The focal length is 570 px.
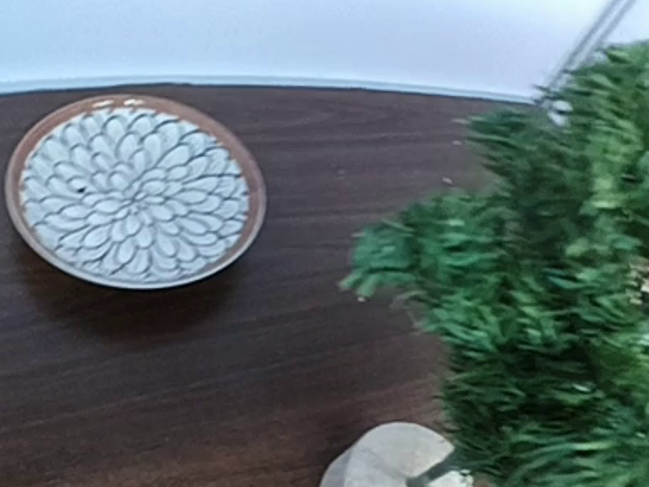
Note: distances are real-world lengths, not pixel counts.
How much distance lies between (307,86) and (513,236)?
524mm

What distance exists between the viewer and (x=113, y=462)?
0.325m

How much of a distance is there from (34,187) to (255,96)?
27.9 centimetres

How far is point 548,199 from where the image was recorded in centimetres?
15.4

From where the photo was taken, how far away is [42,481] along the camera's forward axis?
0.983 ft

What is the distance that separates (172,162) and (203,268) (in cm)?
12.6

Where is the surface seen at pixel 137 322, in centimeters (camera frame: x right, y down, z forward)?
(-13.6, 5.6, 39.3)

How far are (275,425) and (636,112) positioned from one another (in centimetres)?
31.8

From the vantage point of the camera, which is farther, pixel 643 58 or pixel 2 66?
pixel 2 66

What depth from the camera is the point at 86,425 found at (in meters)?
0.333

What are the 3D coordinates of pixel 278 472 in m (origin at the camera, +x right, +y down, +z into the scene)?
(-0.032, 0.153, 0.360)

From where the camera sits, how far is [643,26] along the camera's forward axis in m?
0.756

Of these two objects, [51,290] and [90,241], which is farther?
[90,241]

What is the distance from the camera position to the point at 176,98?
563mm

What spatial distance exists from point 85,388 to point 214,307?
11.9cm

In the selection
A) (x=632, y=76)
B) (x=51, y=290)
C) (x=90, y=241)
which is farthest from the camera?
(x=90, y=241)

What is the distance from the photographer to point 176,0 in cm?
52.9

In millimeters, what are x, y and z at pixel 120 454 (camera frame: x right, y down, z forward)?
(-132, 132, 329)

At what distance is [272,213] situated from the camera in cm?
50.8

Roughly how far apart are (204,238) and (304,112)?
0.775 feet

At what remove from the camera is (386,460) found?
0.339m

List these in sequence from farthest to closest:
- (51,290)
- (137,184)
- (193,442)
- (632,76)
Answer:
(137,184), (51,290), (193,442), (632,76)

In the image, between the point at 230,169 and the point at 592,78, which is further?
the point at 230,169
